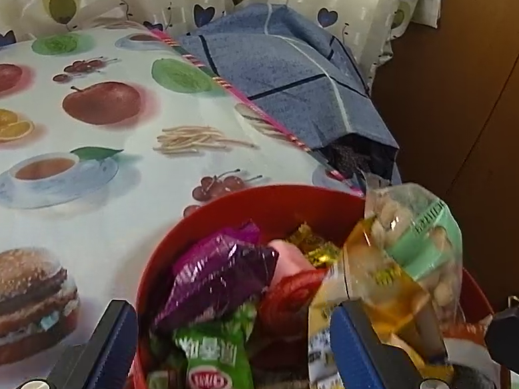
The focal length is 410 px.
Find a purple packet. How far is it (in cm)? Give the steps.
Location: (213, 278)
Opposite edges: (189, 249), (226, 312)
Size in the image = √((226 − 189)² + (312 − 249)²) = 73 px
Actual size ≈ 3.5 cm
Depth = focal length × actual size / size in the image = 410 × 3.5 / 73 = 19.7 cm
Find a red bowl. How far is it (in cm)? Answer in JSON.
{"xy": [167, 252], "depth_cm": 21.4}
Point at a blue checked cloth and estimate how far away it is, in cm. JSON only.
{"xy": [300, 72], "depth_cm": 62.0}
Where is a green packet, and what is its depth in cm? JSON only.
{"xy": [220, 372], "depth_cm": 16.2}
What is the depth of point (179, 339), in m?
0.176
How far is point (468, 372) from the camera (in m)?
0.162
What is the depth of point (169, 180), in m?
0.332
